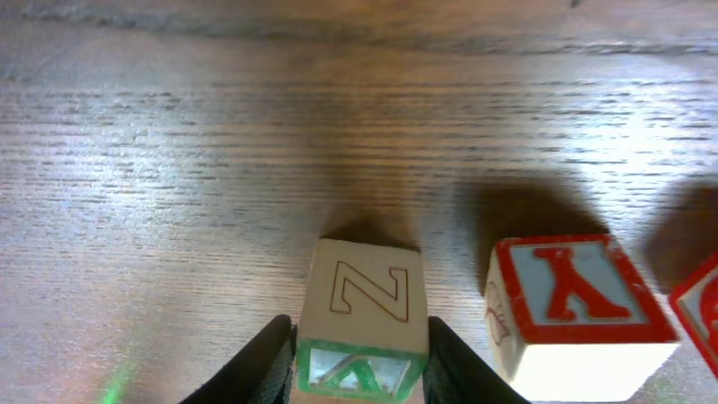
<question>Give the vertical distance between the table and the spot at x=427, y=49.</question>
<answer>It's 0.0 cm up.</answer>
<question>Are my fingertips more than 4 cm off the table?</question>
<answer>No</answer>
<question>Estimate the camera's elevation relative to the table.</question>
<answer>The camera is at 6.7 cm.</answer>
